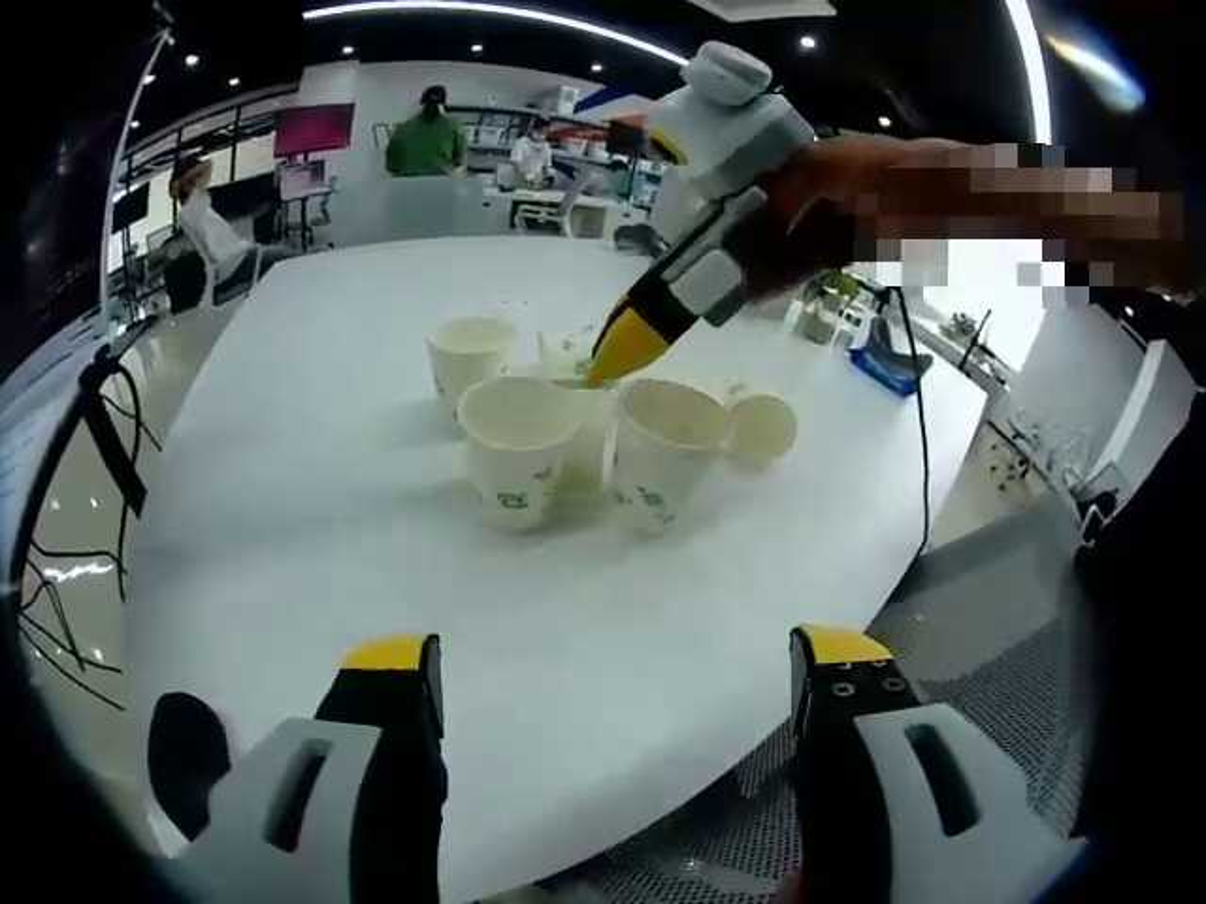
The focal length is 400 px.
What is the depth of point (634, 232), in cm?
105.4
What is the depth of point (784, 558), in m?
0.29
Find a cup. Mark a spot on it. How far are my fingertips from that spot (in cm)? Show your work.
Where the fingertips would meet: at (605, 607), depth ≈ 12.4 cm
Cup: at (517, 419), depth ≈ 24.4 cm
Forward = object depth - fingertip depth = 24.4 - 12.4 = 12.0 cm
Right of the fingertips ≈ -5.8 cm
Down from the fingertips ≈ -7.2 cm
Distance = √(forward² + right² + down²) = √(12.0² + (-5.8)² + (-7.2)²) = 15.1 cm
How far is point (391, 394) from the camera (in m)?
0.34
